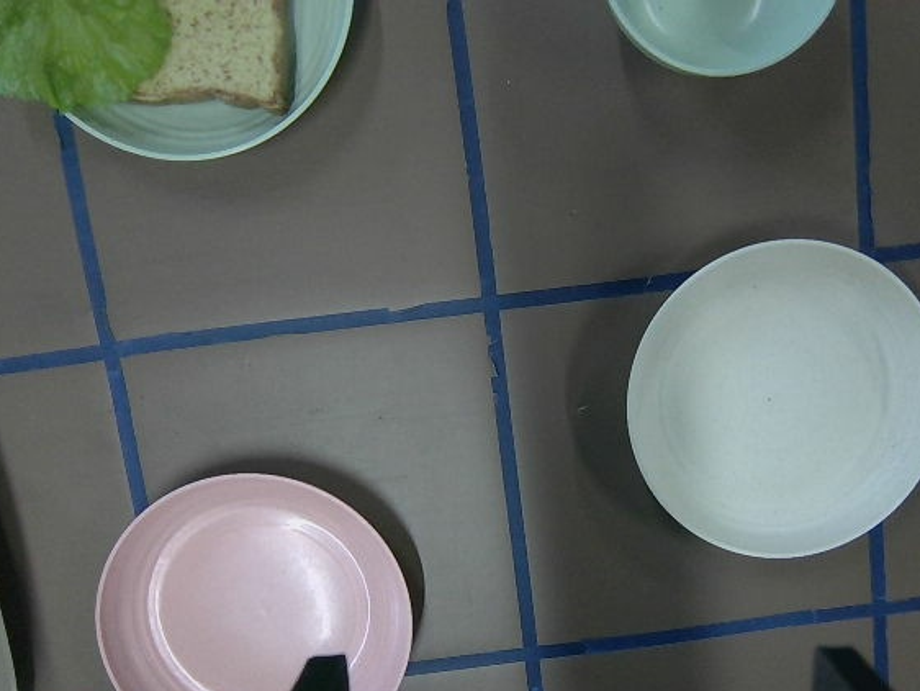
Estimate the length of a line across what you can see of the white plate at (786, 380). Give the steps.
True span: about 20.2 cm
Opposite edges: (786, 241), (786, 555)
Apparent span = 555 - 241 = 314 px
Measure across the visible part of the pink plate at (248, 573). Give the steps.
True span: about 19.9 cm
Opposite edges: (97, 633), (407, 589)
Apparent span = sqrt((407 - 97)^2 + (633 - 589)^2) = 313 px
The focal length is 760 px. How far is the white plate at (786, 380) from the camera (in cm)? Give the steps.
Distance = focal length * true span / apparent span = 760 * 20.2 / 314 = 48.9 cm
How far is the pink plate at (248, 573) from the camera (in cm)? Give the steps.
Distance = focal length * true span / apparent span = 760 * 19.9 / 313 = 48.3 cm
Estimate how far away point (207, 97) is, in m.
0.445
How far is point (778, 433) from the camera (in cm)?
49.8
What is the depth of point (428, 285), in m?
0.482
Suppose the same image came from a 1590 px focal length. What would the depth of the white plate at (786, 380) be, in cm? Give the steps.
Distance = focal length * true span / apparent span = 1590 * 20.2 / 314 = 102.3 cm
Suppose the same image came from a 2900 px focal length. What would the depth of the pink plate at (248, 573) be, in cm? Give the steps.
Distance = focal length * true span / apparent span = 2900 * 19.9 / 313 = 184.4 cm
